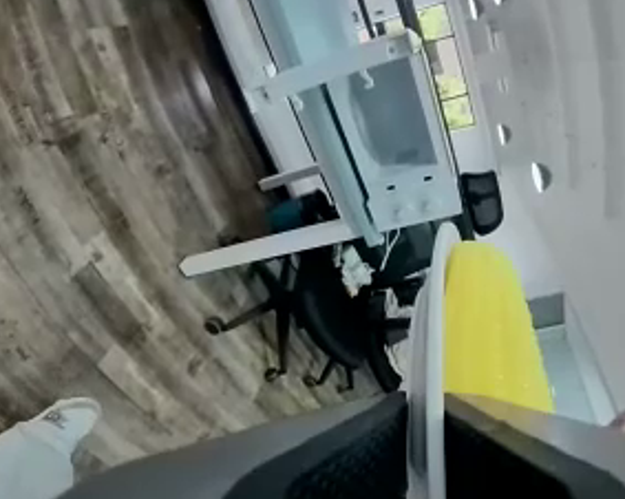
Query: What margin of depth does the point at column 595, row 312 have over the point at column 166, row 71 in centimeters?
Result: 277
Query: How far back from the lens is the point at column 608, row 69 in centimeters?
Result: 301
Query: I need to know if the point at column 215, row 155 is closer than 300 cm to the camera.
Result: Yes.
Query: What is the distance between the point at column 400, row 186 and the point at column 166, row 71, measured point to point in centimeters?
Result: 113
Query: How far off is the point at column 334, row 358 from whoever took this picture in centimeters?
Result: 125
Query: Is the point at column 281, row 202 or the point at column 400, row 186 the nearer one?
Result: point at column 400, row 186
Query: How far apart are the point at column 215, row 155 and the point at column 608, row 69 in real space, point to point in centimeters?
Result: 505
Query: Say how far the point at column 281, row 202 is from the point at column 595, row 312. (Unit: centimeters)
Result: 531
